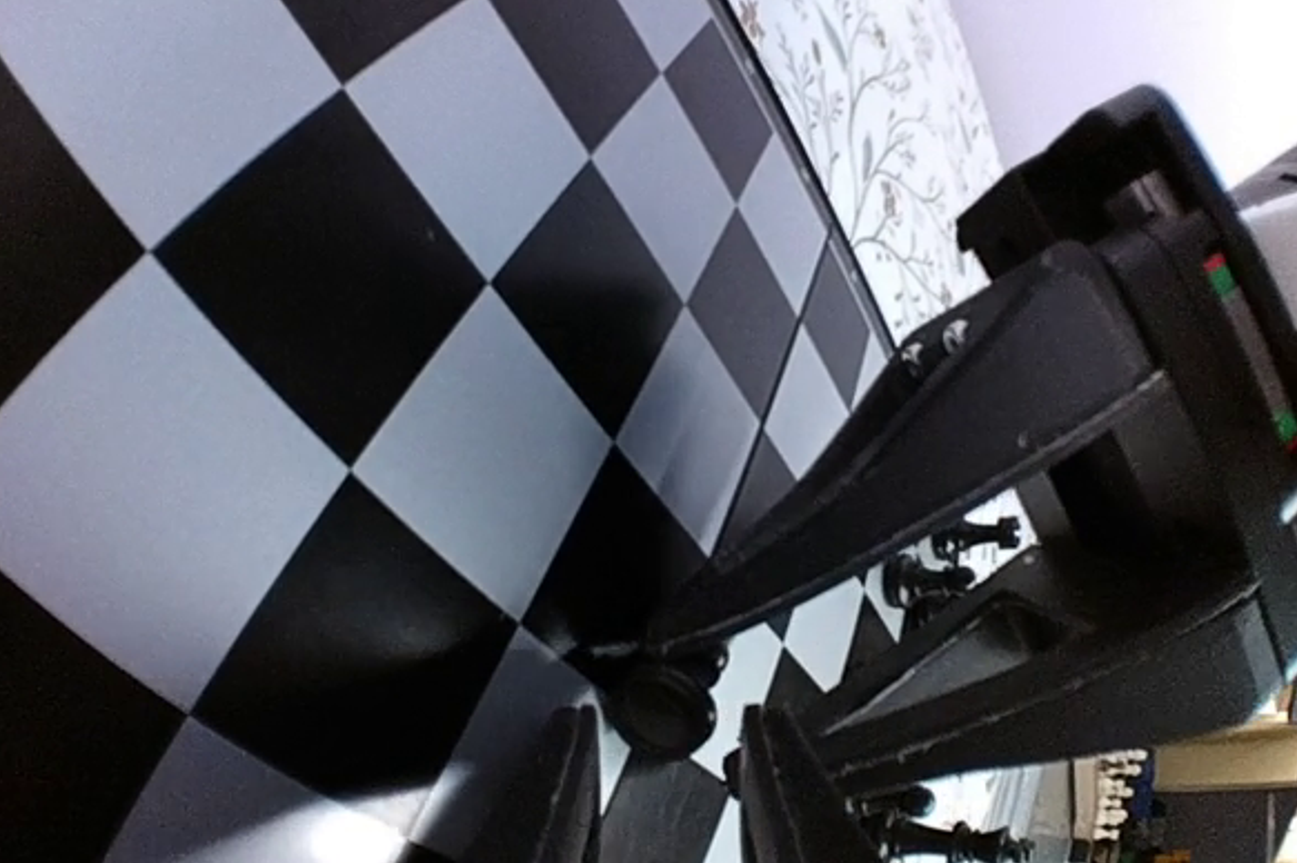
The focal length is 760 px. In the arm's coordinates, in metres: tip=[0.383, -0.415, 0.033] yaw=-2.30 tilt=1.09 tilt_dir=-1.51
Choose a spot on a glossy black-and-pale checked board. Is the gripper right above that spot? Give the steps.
Glossy black-and-pale checked board: at (410, 299)
Spot straight below the gripper: (632, 730)
Error right in the picture ≈ -0.035 m
Error up in the picture ≈ 0.054 m
Picture right, in the arm's axes = (cos(yaw), sin(yaw)) = (cos(-2.30), sin(-2.30)) = (-0.666, -0.746)
Picture up, in the arm's axes = (-sin(yaw), cos(yaw)) = (0.746, -0.666)
Move = error right × picture right + error up × picture up = -0.035 × (-0.666, -0.746) + 0.054 × (0.746, -0.666) = (0.064, -0.010) m
New position = tip + move = (0.383, -0.415) + (0.064, -0.010) = (0.447, -0.425) m
Length of the move = √(0.064² + (-0.010)²) = 0.065 m
Lined up (within 0.02 m)? 0.065 ≥ 0.02, so no
